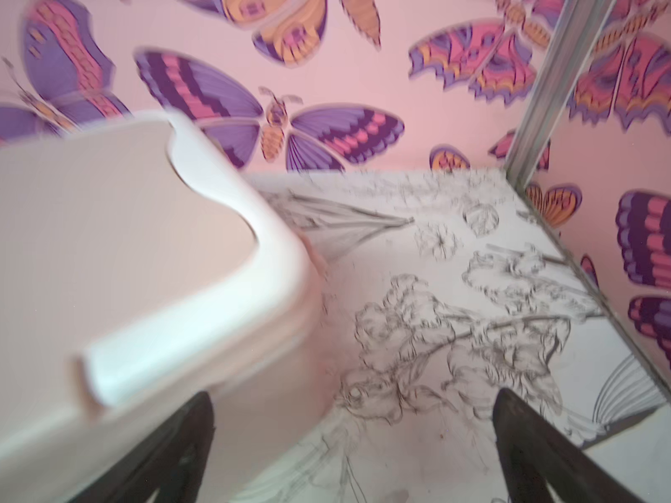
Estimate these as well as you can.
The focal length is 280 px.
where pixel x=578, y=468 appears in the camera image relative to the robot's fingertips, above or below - Below.
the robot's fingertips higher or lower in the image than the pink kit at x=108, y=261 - Lower.
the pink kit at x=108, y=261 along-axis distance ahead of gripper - 3.2 centimeters.
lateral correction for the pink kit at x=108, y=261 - Left.
